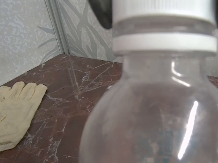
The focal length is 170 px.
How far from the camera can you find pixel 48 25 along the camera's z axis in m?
0.845

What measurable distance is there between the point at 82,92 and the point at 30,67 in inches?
12.39

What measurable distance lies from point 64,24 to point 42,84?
328 mm

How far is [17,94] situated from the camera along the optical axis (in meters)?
0.576

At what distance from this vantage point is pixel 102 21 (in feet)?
0.230

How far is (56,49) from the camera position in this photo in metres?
0.888

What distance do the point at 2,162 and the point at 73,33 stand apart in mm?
588

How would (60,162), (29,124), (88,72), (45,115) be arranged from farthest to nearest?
(88,72), (45,115), (29,124), (60,162)

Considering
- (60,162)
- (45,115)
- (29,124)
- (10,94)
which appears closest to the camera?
(60,162)

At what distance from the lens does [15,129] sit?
0.455 m

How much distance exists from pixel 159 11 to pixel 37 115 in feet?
1.630

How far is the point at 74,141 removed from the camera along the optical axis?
398 millimetres

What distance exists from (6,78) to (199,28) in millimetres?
753

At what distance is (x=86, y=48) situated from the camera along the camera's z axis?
86.9 centimetres

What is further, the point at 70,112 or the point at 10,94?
the point at 10,94

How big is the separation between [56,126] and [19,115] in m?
0.108

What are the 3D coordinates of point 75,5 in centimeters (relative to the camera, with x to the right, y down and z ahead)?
(-11.7, -28.1, 79.2)

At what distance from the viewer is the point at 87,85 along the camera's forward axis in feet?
1.970

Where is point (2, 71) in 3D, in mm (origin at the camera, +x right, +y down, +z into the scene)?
(-334, -22, 702)

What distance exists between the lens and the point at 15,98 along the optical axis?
0.561 metres

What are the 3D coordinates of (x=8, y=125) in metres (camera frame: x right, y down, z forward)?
(-0.221, 0.101, 0.472)
